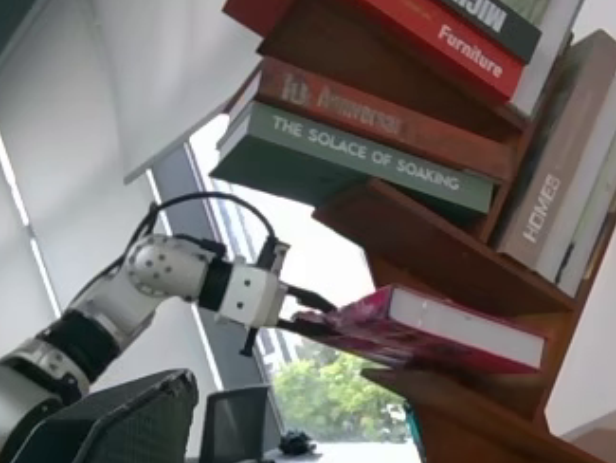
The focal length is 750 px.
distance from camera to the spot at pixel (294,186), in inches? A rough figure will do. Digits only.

23

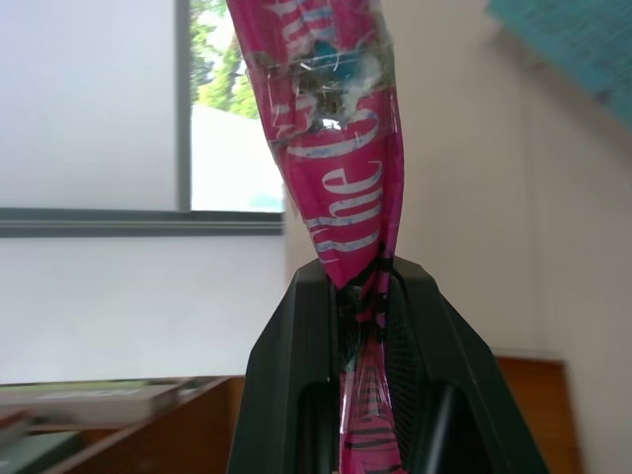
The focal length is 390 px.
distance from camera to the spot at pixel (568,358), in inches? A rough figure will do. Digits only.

11

